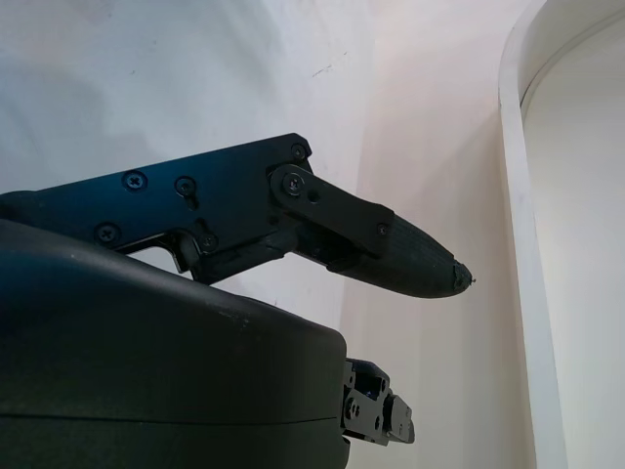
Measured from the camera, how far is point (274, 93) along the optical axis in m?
0.391

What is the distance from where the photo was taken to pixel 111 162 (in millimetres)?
217

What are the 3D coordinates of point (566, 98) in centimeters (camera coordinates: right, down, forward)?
(50.2, -28.0, 77.5)

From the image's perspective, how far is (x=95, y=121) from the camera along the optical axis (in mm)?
211

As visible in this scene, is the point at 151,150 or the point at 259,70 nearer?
the point at 151,150

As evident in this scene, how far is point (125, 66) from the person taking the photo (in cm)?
23.1

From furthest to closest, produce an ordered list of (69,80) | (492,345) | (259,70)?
(492,345)
(259,70)
(69,80)

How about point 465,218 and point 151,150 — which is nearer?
point 151,150

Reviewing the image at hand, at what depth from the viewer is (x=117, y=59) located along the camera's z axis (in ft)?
0.744

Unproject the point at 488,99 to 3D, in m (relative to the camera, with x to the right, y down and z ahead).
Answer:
(0.358, -0.290, 0.812)

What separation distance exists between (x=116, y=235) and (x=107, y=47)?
0.667 feet

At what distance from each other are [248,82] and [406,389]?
55.2 cm

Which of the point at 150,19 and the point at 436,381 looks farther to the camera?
the point at 436,381

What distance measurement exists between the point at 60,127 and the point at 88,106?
0.86 inches

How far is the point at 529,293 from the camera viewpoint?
1.720ft

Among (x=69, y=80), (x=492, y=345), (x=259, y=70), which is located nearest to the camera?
(x=69, y=80)

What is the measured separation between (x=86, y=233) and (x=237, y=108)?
28.4cm

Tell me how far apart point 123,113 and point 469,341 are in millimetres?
613

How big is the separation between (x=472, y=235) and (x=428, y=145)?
9.06 inches

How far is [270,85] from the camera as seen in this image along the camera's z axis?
385mm

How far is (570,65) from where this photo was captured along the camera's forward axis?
2.620 ft

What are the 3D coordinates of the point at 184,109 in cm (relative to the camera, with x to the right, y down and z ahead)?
(-9.7, -9.0, 27.3)

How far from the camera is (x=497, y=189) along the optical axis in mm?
730
